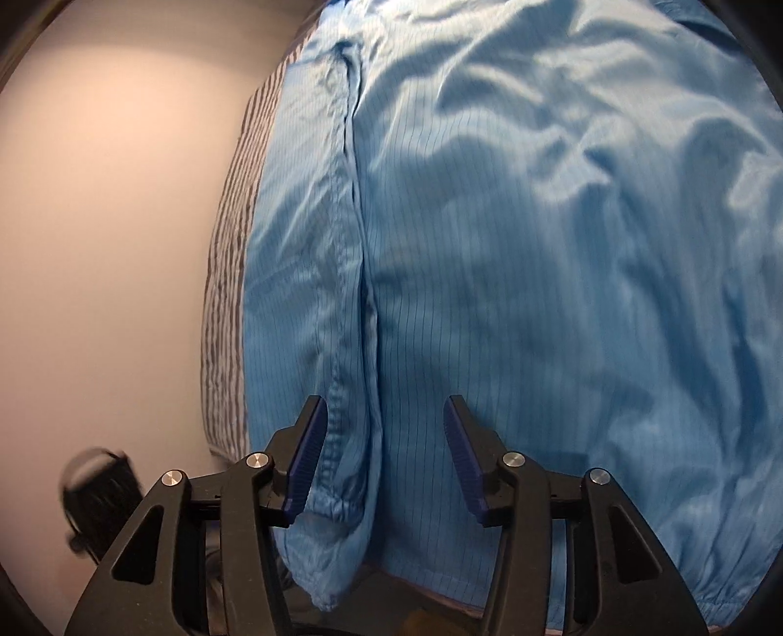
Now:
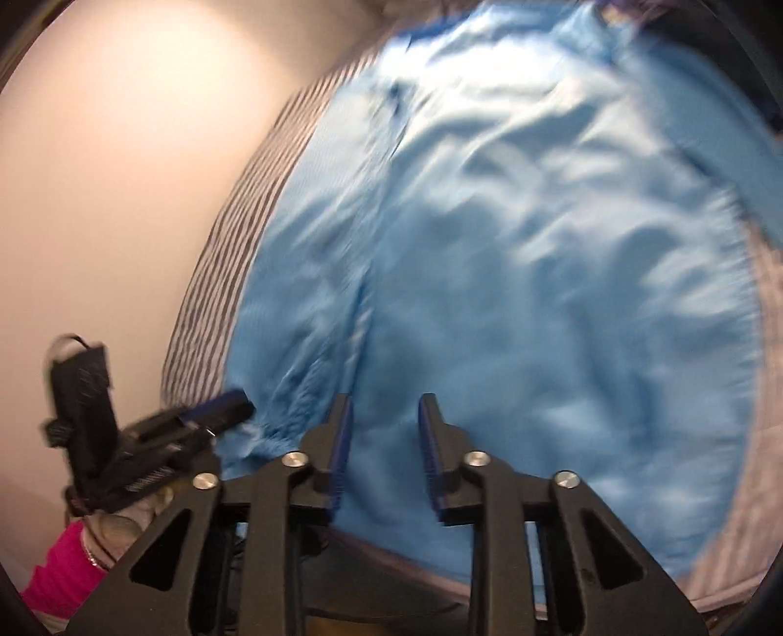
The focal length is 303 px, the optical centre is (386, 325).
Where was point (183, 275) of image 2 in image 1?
[197, 306]
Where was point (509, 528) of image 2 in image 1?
on the gripper
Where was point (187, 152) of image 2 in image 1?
[162, 187]
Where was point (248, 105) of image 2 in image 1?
[210, 119]
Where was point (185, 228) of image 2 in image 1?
[185, 260]
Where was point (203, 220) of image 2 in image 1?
[201, 247]
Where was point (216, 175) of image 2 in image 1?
[199, 198]
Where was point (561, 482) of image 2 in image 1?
on the gripper
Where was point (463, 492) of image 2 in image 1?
on the gripper
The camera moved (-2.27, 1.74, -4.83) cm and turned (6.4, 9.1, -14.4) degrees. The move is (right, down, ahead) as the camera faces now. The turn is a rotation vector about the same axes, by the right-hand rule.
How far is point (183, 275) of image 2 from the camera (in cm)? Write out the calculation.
Match in image 1: (197, 306)
Lens distortion: too large to triangulate
Depth ≈ 47.6 cm
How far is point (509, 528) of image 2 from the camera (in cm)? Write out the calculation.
Match in image 1: it moves with the camera, so can't triangulate
Depth ≈ 5.4 cm
